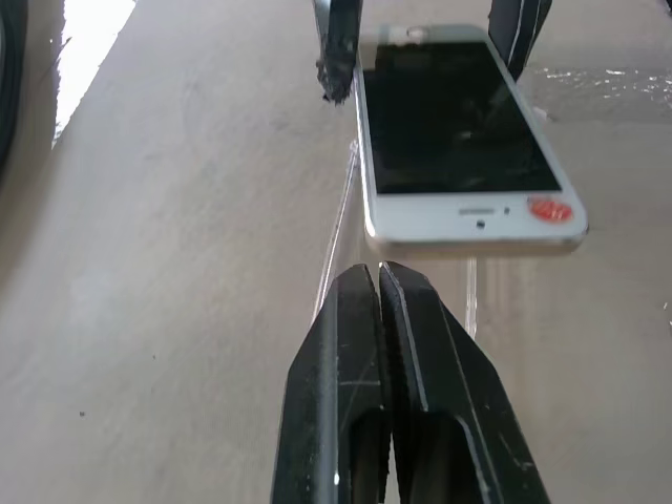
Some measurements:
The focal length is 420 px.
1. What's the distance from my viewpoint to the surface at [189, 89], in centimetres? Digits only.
24
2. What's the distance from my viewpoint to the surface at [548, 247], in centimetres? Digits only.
11
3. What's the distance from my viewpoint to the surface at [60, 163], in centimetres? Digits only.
22
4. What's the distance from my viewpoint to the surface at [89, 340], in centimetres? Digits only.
16
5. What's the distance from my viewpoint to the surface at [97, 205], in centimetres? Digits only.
20
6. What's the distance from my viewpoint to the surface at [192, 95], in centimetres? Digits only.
24
